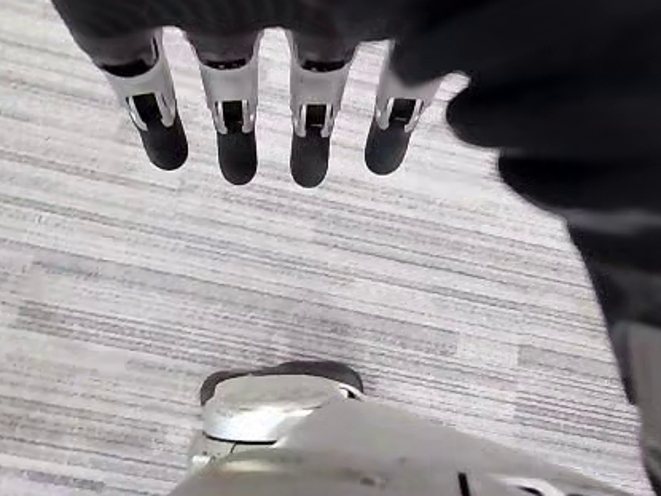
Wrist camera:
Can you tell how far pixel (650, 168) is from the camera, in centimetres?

7 centimetres

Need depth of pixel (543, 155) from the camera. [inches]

3 inches

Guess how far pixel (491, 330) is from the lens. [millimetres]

644 millimetres

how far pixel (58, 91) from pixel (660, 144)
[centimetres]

70 centimetres

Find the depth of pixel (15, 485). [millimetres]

492 millimetres

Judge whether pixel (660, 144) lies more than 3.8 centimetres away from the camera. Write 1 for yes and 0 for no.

1

